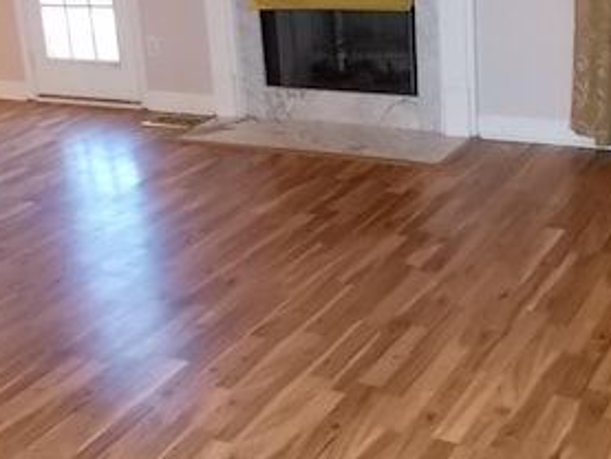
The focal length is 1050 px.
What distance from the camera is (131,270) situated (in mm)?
3853

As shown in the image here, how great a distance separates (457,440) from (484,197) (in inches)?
71.6

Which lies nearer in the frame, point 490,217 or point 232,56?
point 490,217

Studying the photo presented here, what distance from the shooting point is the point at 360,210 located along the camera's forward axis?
4.28 meters

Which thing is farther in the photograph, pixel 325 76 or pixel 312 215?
pixel 325 76

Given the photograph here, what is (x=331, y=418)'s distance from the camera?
9.20 ft

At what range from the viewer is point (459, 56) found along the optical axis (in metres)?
4.99

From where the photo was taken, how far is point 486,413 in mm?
2774

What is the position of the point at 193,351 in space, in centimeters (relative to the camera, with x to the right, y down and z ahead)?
(-34, 37, 321)

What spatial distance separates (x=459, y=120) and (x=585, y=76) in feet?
2.27

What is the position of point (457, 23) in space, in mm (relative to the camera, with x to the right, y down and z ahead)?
(727, -985, 4936)

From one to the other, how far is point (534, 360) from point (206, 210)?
1817mm

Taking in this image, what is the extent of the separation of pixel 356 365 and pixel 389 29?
102 inches

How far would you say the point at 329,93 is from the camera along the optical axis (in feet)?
18.0

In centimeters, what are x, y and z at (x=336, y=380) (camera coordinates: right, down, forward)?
(9, 43, 299)

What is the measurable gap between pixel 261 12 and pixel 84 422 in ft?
10.4

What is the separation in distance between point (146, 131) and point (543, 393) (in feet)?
11.0

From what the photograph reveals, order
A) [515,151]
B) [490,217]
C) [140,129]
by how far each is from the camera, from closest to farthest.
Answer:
1. [490,217]
2. [515,151]
3. [140,129]

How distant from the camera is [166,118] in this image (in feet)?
19.4

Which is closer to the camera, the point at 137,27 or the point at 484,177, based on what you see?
the point at 484,177

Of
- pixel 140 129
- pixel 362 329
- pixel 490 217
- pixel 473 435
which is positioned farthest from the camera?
pixel 140 129

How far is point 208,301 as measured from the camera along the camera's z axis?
355cm

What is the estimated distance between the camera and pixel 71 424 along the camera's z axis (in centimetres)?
287
